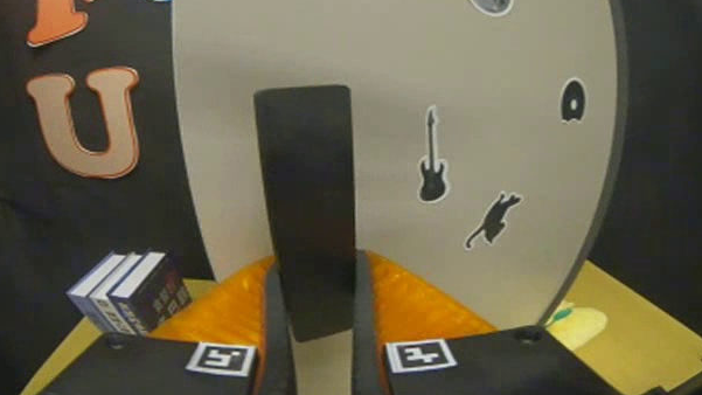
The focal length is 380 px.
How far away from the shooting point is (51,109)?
0.668 m

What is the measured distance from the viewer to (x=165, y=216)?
0.763 metres

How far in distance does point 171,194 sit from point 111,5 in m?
0.493

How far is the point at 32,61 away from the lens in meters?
0.621

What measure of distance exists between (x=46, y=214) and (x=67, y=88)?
387 mm

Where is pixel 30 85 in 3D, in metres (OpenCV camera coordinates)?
(-0.767, -0.264, 0.642)

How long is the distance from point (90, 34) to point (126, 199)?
1.416 feet

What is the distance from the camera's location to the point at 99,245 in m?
0.789

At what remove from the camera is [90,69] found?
641 millimetres

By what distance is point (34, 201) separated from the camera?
746mm

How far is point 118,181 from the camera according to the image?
0.736 meters

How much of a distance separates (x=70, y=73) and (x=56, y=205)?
38.0cm

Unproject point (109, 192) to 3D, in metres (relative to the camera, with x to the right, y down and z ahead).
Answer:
(-0.541, 0.009, 0.745)

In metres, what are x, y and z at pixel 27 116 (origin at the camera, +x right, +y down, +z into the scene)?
(-0.788, -0.183, 0.668)

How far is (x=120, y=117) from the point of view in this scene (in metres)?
0.682

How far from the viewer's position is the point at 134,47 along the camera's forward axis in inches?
24.81
